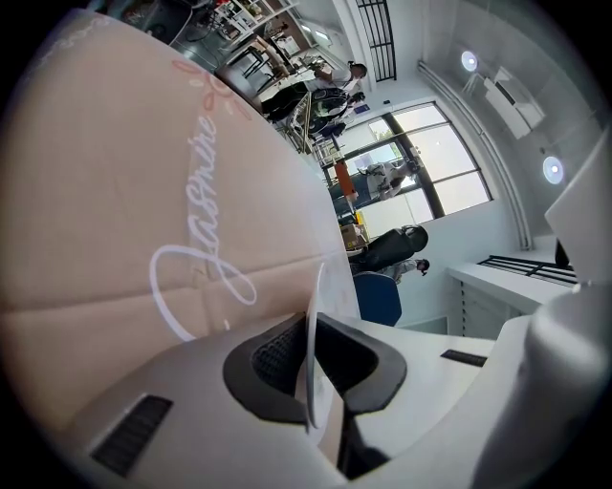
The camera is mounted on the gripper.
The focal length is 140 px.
> Are the camera and the surface at 302,286 separated by more than 19 centimeters?
(a) No
(b) Yes
a
> quick check: the surface at 356,266 or the surface at 294,290 closer to cam?
(a) the surface at 356,266
(b) the surface at 294,290
b
> Tell me the depth offset from the surface at 174,275 to the surface at 420,162.
(a) 553.7 centimeters
(b) 124.6 centimeters
(c) 262.6 centimeters
c
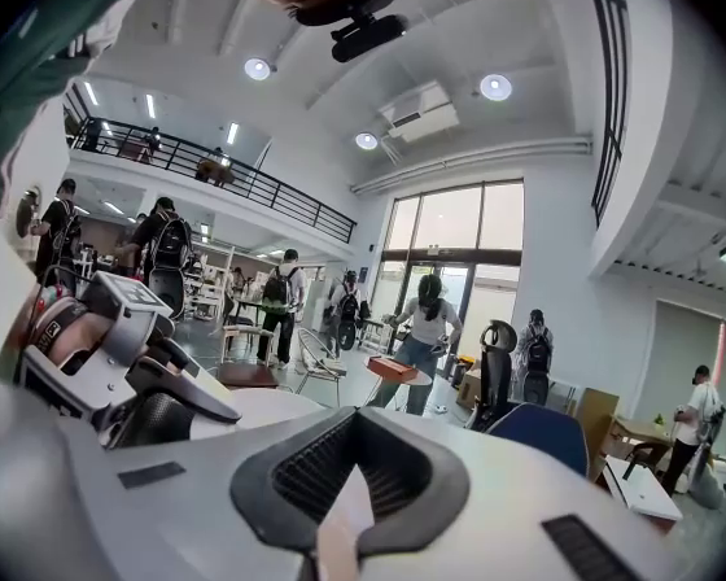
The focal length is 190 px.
> Are the camera and the surface at 512,291 separated by more than 500 centimeters?
(a) Yes
(b) No
b
> quick check: the surface at 230,318 or the surface at 355,186 closer to cam?
(a) the surface at 230,318
(b) the surface at 355,186
a
> Tell me the depth offset from the surface at 458,280 to the surface at 441,202.
(a) 54.4 centimeters
(b) 192.9 centimeters
(c) 102.4 centimeters
a
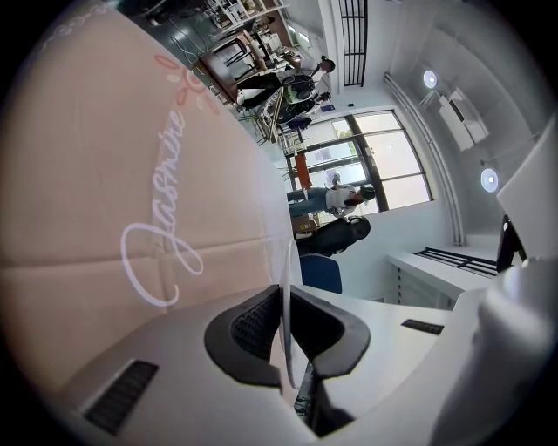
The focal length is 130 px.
> Are the camera and the surface at 297,138 separated by more than 700 centimeters?
(a) No
(b) Yes
a
> quick check: the surface at 324,216 or the surface at 280,187 closer to cam?
(a) the surface at 324,216
(b) the surface at 280,187
b
> Tell me the depth offset from the surface at 180,296 to the surface at 384,185.
(a) 285.7 centimeters
(b) 168.0 centimeters
a
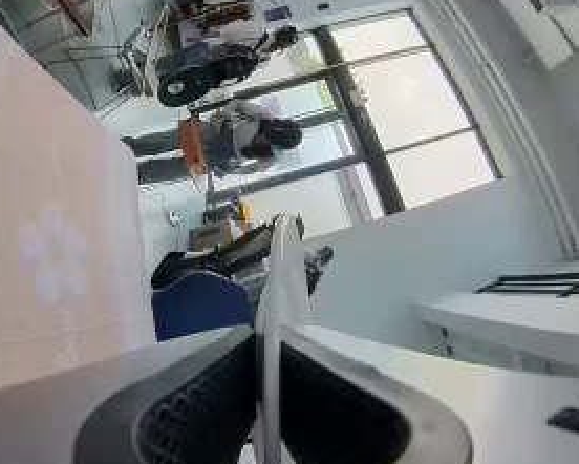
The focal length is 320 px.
> Are the camera and the surface at 441,74 separated by more than 200 centimeters?
(a) No
(b) Yes
b
> quick check: the surface at 112,211 or the surface at 538,257 closer to cam?
(a) the surface at 538,257
(b) the surface at 112,211
b
